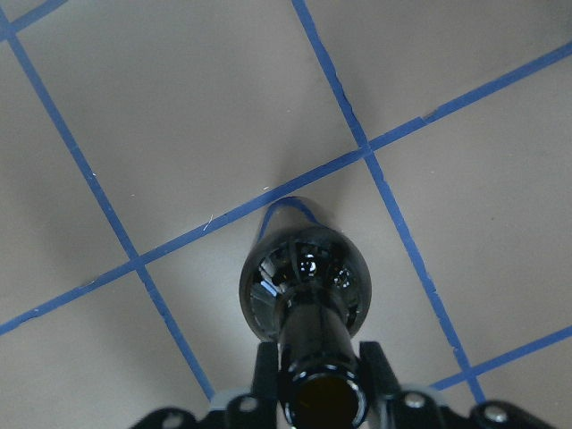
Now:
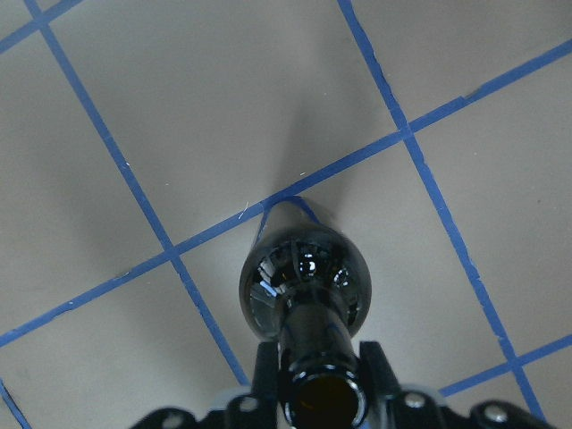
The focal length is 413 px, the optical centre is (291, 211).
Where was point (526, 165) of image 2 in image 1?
[481, 184]
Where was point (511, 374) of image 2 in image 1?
[466, 383]
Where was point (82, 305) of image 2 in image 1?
[47, 312]
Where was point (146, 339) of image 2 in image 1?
[110, 346]
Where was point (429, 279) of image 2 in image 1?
[387, 291]
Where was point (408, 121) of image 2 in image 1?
[369, 139]
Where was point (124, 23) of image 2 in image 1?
[92, 36]
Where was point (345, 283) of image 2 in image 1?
moved
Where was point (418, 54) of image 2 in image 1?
[379, 75]
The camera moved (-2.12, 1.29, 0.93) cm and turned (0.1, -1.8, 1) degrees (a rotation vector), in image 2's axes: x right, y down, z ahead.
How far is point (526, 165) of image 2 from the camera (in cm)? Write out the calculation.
Same point in image 1: (481, 184)
Lens distortion: small
Corrected for the turn = (481, 184) rotated by (-0.1, 1.8, -1) degrees = (496, 181)
Shift in x = 496 - 526 = -30 px
Pixels from centre = 496 - 291 = 205 px
Depth = (focal length * move right - pixels from centre * move ahead) / shift = (413 * (-2.12) - 205 * 0.93) / (-30) = (-875.56 - 190.65) / (-30) = -1066.21 / (-30) = 35.5 cm
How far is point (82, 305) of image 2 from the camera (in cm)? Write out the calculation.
Same point in image 1: (47, 312)
Lens distortion: small
Corrected for the turn = (47, 312) rotated by (-0.1, 1.8, -1) degrees = (66, 315)
Shift in x = 66 - 82 = -16 px
Pixels from centre = 66 - 291 = -225 px
Depth = (focal length * move right - pixels from centre * move ahead) / shift = (413 * (-2.12) - (-225) * 0.93) / (-16) = (-875.56 - (-209.25)) / (-16) = -666.31 / (-16) = 41.6 cm
